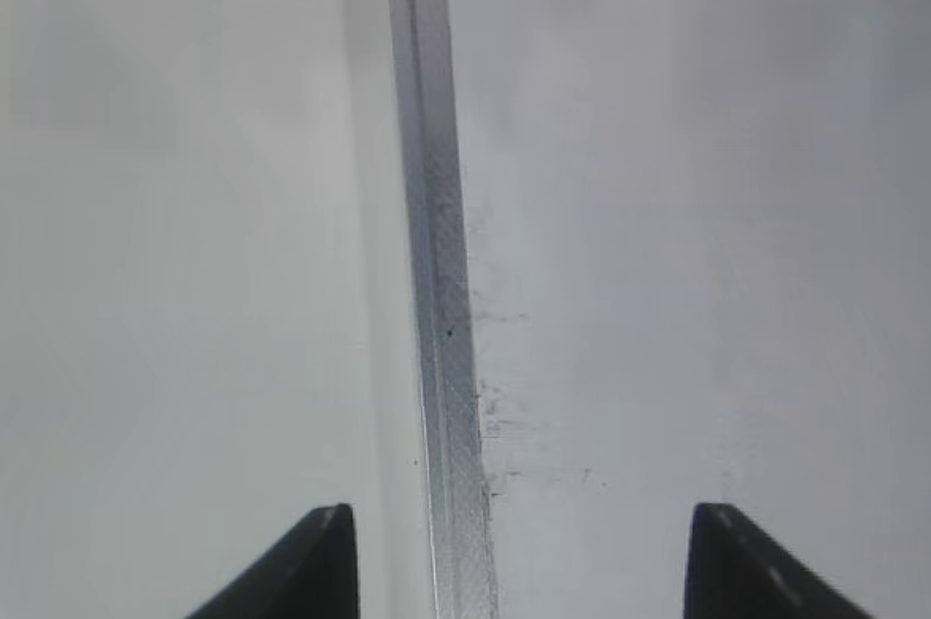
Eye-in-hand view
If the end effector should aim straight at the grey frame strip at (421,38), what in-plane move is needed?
Left by 2.9 cm; up by 7.7 cm.
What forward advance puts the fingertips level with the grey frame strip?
15.4 cm.
